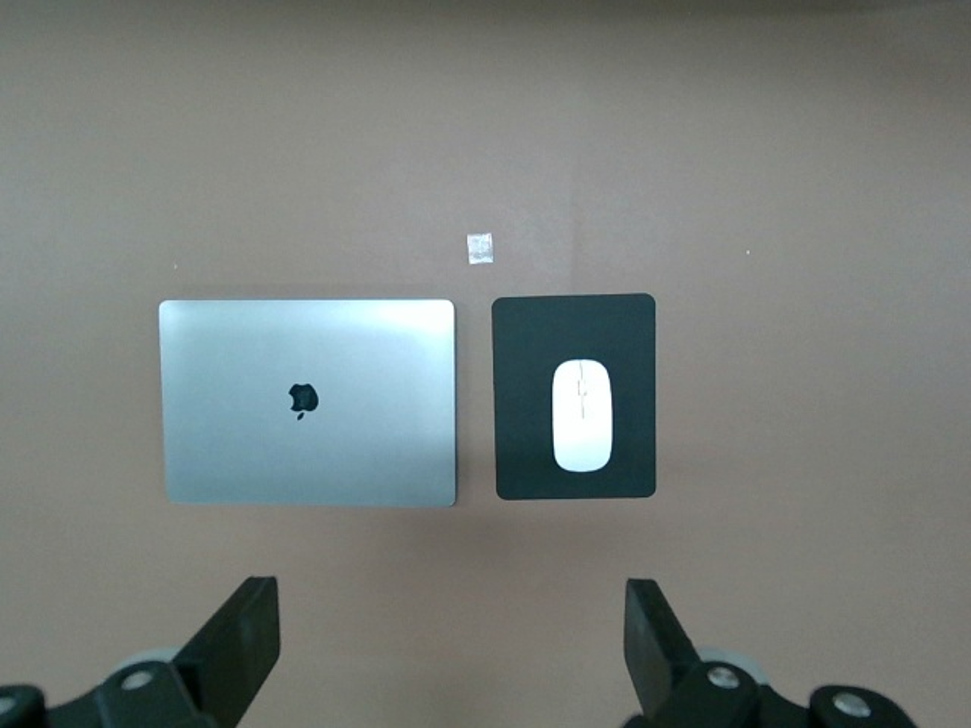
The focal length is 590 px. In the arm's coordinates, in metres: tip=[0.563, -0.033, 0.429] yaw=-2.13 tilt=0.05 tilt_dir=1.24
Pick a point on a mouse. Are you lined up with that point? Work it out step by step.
Mouse: pixel (581, 379)
Going straight down, the gripper lands at: (503, 388)
Gap right in the picture ~ 0.079 m
Gap up in the picture ~ 0.008 m
Picture right, in the arm's axes = (cos(yaw), sin(yaw)) = (cos(-2.13), sin(-2.13)) = (-0.531, -0.848)
Picture up, in the arm's axes = (-sin(yaw), cos(yaw)) = (0.848, -0.531)
Move = gap right * picture right + gap up * picture up = 0.079 * (-0.531, -0.848) + 0.008 * (0.848, -0.531) = (-0.035, -0.071) m
Target = tip + move = (0.563, -0.033) + (-0.035, -0.071) = (0.528, -0.104) m
Length of the move = sqrt((-0.035)**2 + (-0.071)**2) = 0.079 m
Lined up (within 0.02 m)? 0.079 >= 0.02, so no
